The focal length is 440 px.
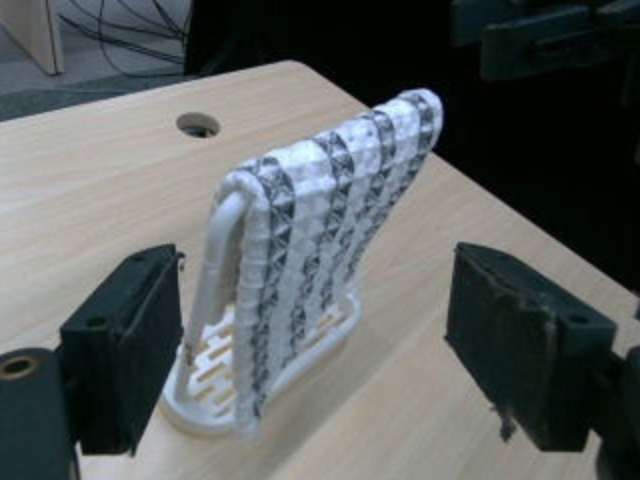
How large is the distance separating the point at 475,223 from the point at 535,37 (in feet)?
1.099

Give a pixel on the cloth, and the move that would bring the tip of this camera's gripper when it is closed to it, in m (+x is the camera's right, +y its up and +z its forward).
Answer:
(329, 211), offset (0.004, 0.019, 0.058)

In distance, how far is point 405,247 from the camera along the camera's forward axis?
44.8 centimetres

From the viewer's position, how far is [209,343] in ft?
0.967

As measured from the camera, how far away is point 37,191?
0.349 meters

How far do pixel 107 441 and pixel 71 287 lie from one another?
287 mm

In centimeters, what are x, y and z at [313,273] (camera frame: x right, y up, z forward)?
(-0.4, -1.5, 20.3)

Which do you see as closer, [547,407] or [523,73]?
[547,407]

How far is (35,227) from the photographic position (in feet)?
1.067

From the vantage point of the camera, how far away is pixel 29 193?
13.61 inches

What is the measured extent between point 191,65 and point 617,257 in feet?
4.458

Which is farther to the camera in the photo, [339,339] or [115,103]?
[115,103]

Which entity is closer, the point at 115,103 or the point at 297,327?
the point at 297,327

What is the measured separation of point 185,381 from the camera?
231 millimetres

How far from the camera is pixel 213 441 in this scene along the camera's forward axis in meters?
0.265

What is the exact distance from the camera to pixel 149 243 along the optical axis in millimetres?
351

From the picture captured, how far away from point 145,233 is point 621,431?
34.9 cm

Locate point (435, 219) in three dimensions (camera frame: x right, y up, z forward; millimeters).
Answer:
(126, 23, 496)
